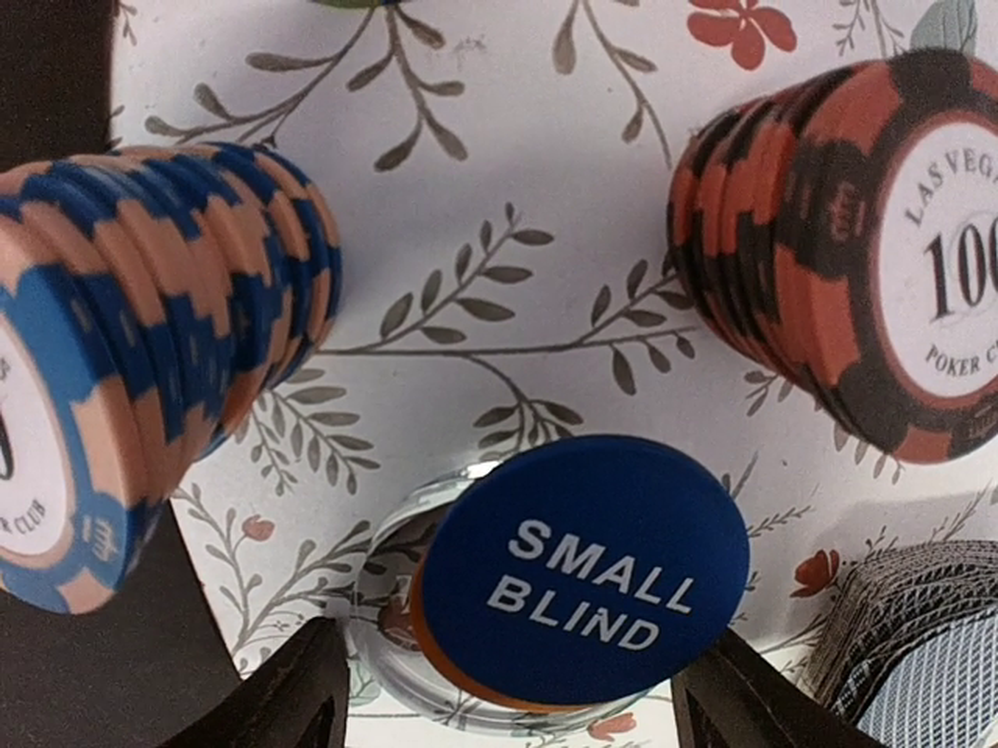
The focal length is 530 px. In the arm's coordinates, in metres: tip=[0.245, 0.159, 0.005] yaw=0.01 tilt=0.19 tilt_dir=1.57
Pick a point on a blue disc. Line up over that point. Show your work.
Blue disc: at (594, 557)
Where the gripper would land: (509, 642)
Gap right in the image ≈ 0.011 m
Gap up in the image ≈ 0.034 m
Image right, in the arm's axes = (cos(yaw), sin(yaw)) = (cos(0.01), sin(0.01)) = (1.000, 0.010)
Image up, in the arm's axes = (-sin(yaw), cos(yaw)) = (-0.010, 1.000)
Move = gap right · image right + gap up · image up = 0.011 · (1.000, 0.010) + 0.034 · (-0.010, 1.000) = (0.011, 0.034) m
Target = tip + move = (0.245, 0.159) + (0.011, 0.034) = (0.256, 0.193) m
Length of the move = √(0.011² + 0.034²) = 0.036 m
Lined up already (within 0.02 m)? 0.036 ≥ 0.02, so no
